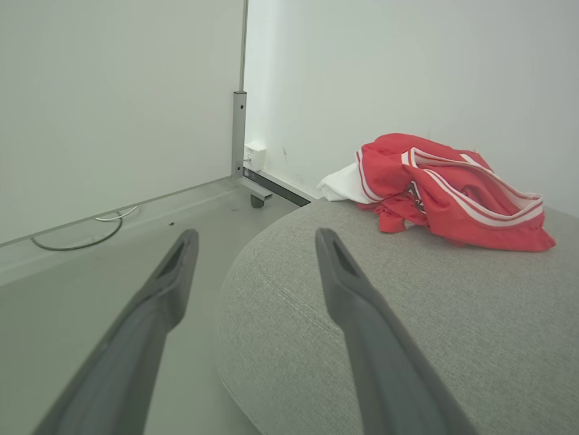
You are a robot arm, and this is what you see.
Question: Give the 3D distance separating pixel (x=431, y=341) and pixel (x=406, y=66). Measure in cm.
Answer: 71.8 cm.

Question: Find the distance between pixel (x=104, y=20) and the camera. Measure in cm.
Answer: 56.4 cm.

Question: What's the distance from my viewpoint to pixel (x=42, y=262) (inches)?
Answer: 24.4 in.

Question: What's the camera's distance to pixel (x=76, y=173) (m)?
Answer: 0.625 m.

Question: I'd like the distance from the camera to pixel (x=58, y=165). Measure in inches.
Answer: 23.1 in.

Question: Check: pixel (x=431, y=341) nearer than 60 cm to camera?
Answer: Yes.

